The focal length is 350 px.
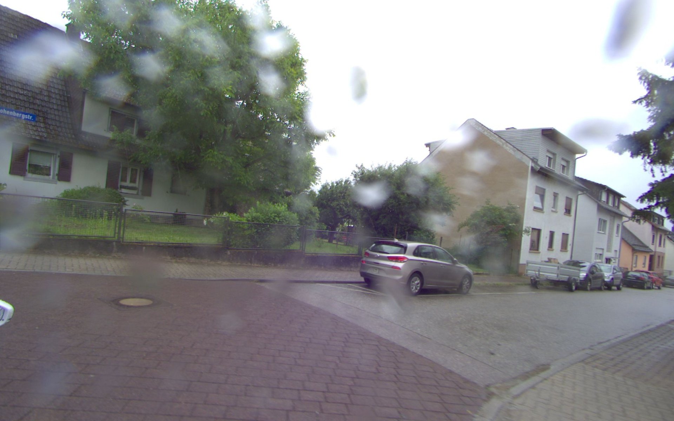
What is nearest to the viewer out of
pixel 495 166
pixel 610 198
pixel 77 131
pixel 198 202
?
pixel 77 131

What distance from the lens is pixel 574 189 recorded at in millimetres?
27951

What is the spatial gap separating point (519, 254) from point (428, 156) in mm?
10338

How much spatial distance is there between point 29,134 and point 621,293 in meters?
30.7

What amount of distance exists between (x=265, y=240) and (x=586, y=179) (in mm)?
36311

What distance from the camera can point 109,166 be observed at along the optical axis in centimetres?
1698

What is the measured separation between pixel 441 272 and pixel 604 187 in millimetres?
32828

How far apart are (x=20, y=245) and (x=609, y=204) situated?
4439cm

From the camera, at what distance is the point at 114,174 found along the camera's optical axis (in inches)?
677

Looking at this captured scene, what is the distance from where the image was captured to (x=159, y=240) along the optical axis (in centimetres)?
1028

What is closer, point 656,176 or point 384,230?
point 656,176

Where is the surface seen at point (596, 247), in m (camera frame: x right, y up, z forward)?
(24.61, -2.57, 33.00)

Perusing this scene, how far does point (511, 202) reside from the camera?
2270 centimetres

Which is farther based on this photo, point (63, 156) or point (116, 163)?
point (116, 163)

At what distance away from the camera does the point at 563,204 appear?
2654cm

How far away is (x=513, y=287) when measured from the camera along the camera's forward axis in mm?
15886

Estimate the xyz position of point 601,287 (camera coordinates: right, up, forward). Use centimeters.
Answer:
(1603, -396, 2115)

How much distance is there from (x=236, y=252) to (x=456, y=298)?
6.44 metres

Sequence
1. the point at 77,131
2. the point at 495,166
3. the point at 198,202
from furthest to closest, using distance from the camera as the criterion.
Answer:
the point at 495,166 > the point at 198,202 > the point at 77,131

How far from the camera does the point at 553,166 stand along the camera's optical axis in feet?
83.4

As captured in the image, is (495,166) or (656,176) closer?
(656,176)

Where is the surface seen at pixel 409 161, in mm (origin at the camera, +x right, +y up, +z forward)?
(3720, 2931, 18091)

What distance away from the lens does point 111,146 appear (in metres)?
17.3
